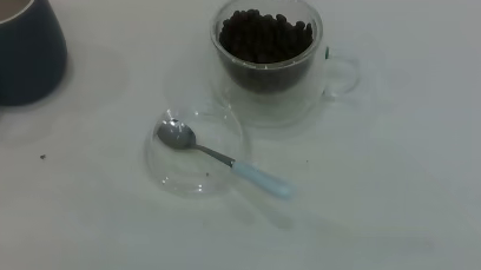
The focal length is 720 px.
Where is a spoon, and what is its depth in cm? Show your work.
Position in the image: (172, 131)
Edge pixels: (157, 125), (292, 193)
Size in the image = sqrt((292 - 157)**2 + (193 - 125)**2) = 151 px
Real size ~ 12.7 cm
Depth = focal length * real size / size in the image = 720 * 12.7 / 151 = 60.6 cm
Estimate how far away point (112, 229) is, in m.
0.545
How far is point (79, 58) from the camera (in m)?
0.639
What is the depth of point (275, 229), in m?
0.547
